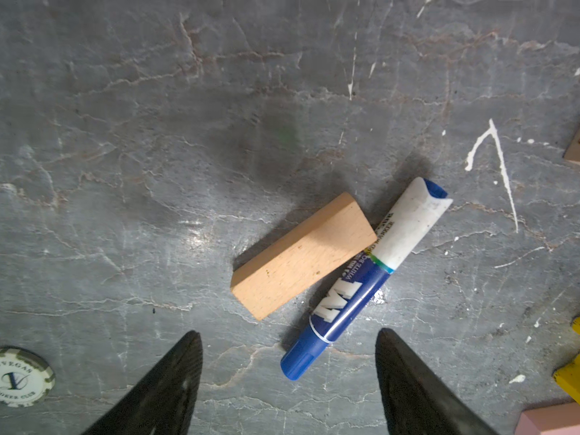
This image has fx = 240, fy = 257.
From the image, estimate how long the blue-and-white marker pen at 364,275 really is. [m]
Around 0.131 metres, longest side.
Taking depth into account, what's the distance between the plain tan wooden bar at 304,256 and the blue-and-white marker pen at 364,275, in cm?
Straight line: 3.4 centimetres.
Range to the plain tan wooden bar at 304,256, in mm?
It's about 123 millimetres away.
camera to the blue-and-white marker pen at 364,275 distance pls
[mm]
Roughly 129 millimetres from the viewpoint.
